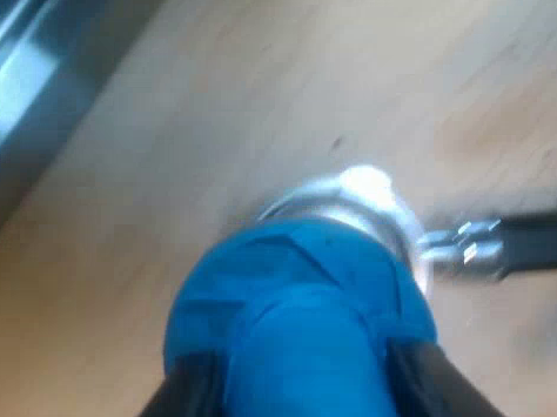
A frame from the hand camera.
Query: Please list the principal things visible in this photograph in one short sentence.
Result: The photograph shows a blue rounded object between dark gripper fingers, a shiny metal ring with a dark handle, a wooden surface and part of a metallic object in a corner.
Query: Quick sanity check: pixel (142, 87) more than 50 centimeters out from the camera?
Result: No.
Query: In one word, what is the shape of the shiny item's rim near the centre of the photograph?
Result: Round
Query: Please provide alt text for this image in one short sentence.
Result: A blurred view of a gripper holding a blue rounded object over a silver ring with a dark handle on a light wooden surface.
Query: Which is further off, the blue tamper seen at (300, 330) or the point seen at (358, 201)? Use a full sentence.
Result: Of the blue tamper seen at (300, 330) and the point seen at (358, 201), the camera is farther from the point seen at (358, 201).
